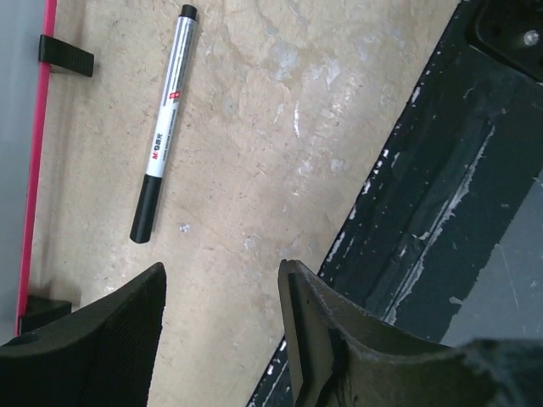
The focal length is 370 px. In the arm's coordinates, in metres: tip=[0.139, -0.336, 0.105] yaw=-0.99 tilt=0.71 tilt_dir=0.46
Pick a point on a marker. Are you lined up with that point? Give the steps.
Marker: at (146, 208)
Spot straight below the gripper: (220, 223)
Error right in the image ≈ -0.045 m
Error up in the image ≈ 0.012 m
Image right, in the arm's axes = (cos(yaw), sin(yaw)) = (cos(-0.99), sin(-0.99)) = (0.549, -0.836)
Image up, in the arm's axes = (-sin(yaw), cos(yaw)) = (0.836, 0.549)
Move = error right * image right + error up * image up = -0.045 * (0.549, -0.836) + 0.012 * (0.836, 0.549) = (-0.015, 0.044) m
New position = tip + move = (0.139, -0.336) + (-0.015, 0.044) = (0.124, -0.292) m
Length of the move = sqrt((-0.015)^2 + 0.044^2) = 0.046 m
Lined up (within 0.02 m)? 0.046 >= 0.02, so no
